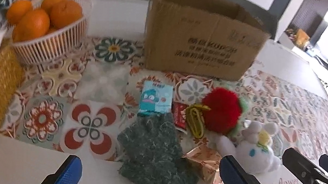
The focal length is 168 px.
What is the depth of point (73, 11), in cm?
26.6
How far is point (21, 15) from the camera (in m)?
0.28
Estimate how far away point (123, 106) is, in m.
0.29
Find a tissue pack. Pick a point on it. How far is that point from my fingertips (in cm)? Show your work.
Where the fingertips would meet: pixel (150, 152), depth ≈ 13.1 cm
Tissue pack: pixel (157, 99), depth ≈ 27.1 cm
Ahead = object depth - fingertip depth = 27.1 - 13.1 = 14.0 cm
Right of the fingertips ≈ 1.1 cm
Down from the fingertips ≈ -5.2 cm
Straight-line distance = √(ahead² + right² + down²) = √(14.0² + 1.1² + (-5.2)²) = 15.0 cm
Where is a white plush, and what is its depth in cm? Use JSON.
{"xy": [259, 150], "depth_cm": 22.3}
